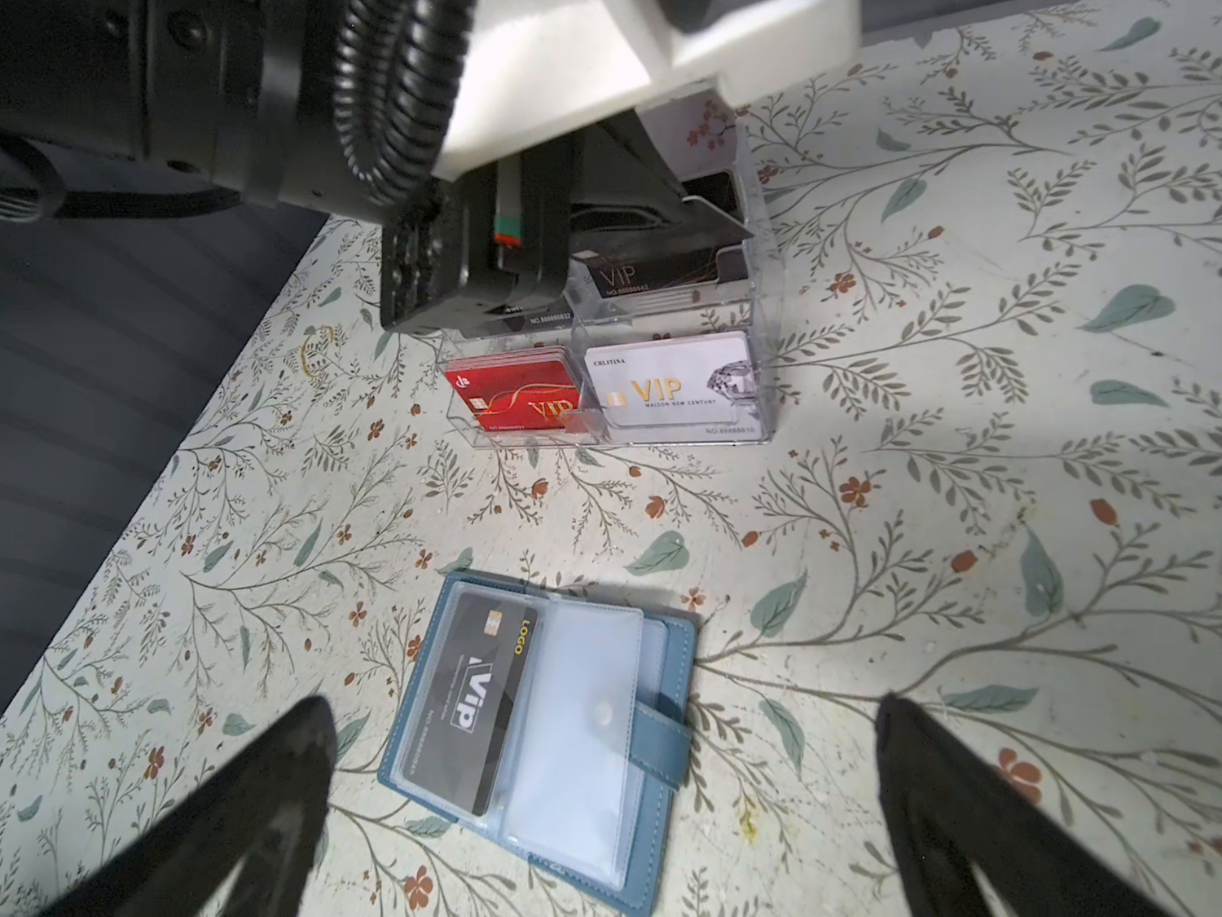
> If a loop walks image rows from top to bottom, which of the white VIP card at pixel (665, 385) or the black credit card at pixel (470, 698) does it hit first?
the white VIP card
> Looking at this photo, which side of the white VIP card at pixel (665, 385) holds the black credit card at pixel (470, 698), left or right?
left
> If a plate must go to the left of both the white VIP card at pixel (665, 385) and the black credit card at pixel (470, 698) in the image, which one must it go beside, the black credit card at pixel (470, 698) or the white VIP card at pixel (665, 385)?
the black credit card
